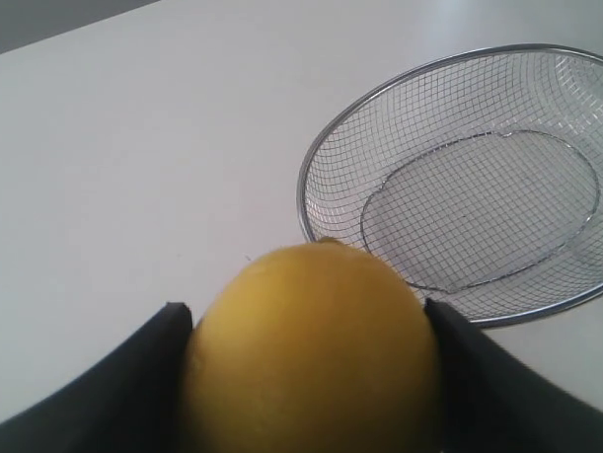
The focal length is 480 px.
From the viewpoint of this shot, is pixel (234, 451) under 10 cm away? yep
Distance of the yellow lemon at (312, 358) relative to pixel (193, 305)? I need it in centimetres. 30.9
Tell which is farther away: pixel (38, 162) or the yellow lemon at (312, 358). pixel (38, 162)
Pixel (518, 312) vs pixel (193, 305), which is nearer the lens? pixel (518, 312)
Would you say pixel (218, 171) sits under 60 cm away from the camera? yep
Which of pixel (20, 284) and pixel (277, 39) is at the greater distance from the camera? pixel (277, 39)
